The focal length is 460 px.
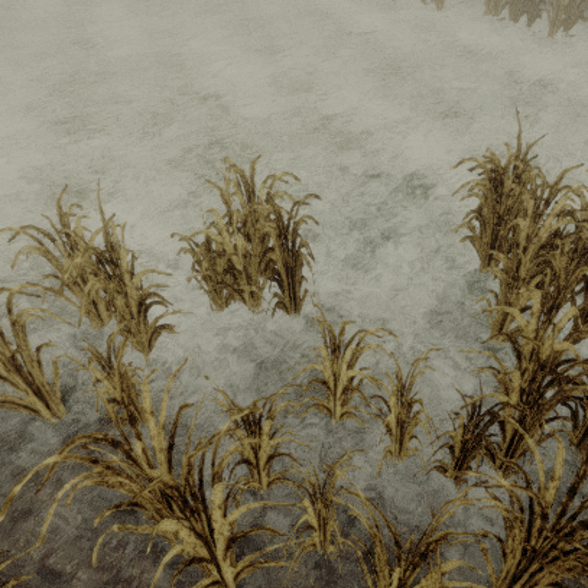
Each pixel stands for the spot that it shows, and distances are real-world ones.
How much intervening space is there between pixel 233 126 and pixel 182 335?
4.94 m

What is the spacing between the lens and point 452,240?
612 centimetres

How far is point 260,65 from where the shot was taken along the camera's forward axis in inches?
421

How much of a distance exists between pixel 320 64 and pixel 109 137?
17.0 ft

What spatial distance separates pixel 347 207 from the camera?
6.78 metres

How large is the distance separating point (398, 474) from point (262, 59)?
10.1 metres

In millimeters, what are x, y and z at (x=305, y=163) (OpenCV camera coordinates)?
(220, -2227, 7648)

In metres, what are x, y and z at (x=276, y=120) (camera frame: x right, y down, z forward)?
(-0.31, -3.41, 8.76)

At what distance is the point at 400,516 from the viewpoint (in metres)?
3.94

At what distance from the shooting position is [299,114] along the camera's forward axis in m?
8.87

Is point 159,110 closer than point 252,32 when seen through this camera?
Yes

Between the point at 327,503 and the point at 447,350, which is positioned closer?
the point at 327,503

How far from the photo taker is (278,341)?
5.23m

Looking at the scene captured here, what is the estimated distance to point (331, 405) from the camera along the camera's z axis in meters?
4.30

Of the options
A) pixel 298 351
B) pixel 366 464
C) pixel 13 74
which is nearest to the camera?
pixel 366 464

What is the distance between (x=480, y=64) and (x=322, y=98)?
411cm

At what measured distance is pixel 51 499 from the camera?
4.30 meters

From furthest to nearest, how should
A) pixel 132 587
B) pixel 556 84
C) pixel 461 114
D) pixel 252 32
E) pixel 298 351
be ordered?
pixel 252 32
pixel 556 84
pixel 461 114
pixel 298 351
pixel 132 587

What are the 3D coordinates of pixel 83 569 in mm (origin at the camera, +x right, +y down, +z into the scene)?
(-1547, 2028, 3927)

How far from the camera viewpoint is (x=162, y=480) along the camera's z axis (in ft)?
7.92

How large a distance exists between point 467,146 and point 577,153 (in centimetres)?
185

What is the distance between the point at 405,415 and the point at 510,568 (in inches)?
44.3

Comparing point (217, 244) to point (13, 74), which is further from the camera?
point (13, 74)
